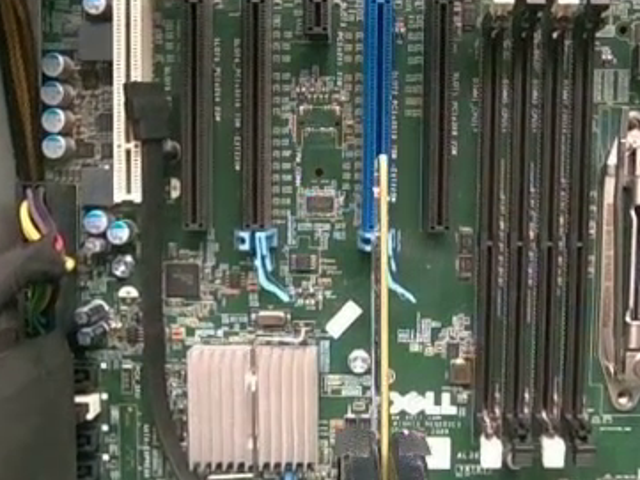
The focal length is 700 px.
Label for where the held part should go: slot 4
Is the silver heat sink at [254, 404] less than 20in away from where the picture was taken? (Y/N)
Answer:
Y
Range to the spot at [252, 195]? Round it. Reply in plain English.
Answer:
9in, roughly.
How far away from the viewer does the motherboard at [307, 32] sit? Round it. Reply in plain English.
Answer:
That's 9in.
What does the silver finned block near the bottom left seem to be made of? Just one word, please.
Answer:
Metal
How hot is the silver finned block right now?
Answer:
I can't tell its temperature from a photo.
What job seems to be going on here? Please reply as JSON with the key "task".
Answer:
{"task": "installing or removing a computer part"}
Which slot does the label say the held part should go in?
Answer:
Slot 4
